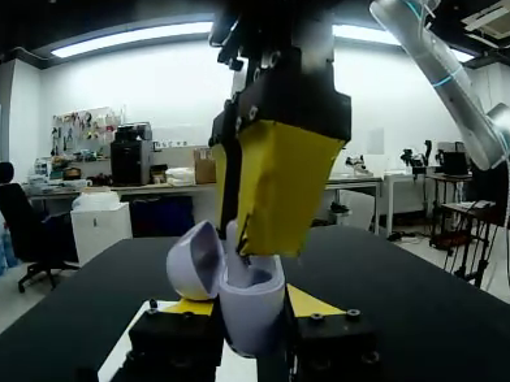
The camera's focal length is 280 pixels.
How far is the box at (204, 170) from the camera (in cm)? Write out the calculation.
Actual span ≈ 32.7 cm
Endpoints: (203, 148), (206, 183)
Span in pixels = √((206 − 203)² + (183 − 148)²) = 35 px
Depth = focal length × actual span ÷ span in pixels = 280 × 32.7 ÷ 35 = 261.6 cm
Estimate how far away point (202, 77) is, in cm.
303.5
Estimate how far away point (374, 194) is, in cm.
267.0
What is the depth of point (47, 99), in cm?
290.1
